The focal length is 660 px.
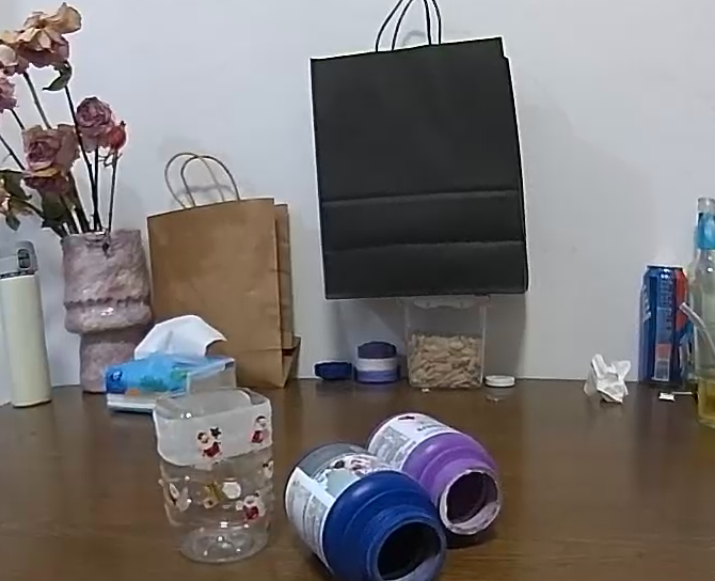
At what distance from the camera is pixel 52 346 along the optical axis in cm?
101.0

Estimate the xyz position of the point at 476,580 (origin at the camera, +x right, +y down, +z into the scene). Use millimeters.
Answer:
(66, 150, 319)

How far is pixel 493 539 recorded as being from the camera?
370 millimetres

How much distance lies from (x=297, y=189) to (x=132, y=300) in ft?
0.93

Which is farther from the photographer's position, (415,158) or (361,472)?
(415,158)

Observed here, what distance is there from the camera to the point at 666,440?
571mm

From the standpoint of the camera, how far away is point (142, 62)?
973 mm

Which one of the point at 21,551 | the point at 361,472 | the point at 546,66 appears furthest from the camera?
the point at 546,66

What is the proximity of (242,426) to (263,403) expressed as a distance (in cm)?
1.8

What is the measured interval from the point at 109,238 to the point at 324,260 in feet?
1.02

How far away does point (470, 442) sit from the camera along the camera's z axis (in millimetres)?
380

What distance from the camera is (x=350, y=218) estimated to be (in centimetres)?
82.3

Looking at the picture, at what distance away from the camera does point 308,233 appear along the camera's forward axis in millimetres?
951

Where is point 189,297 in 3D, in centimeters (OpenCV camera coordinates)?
(-23.9, 0.6, 92.3)

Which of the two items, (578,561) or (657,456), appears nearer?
(578,561)

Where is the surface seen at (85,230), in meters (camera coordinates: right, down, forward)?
(-0.388, -0.102, 0.900)

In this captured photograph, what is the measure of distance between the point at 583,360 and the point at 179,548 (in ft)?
2.29

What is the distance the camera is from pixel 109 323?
2.913ft

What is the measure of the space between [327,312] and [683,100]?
0.62 metres

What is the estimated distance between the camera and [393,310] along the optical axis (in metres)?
0.94

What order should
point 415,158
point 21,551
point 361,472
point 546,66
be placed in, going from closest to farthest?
point 361,472 → point 21,551 → point 415,158 → point 546,66

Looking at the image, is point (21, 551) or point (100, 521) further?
point (100, 521)

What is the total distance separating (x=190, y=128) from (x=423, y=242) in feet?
1.36
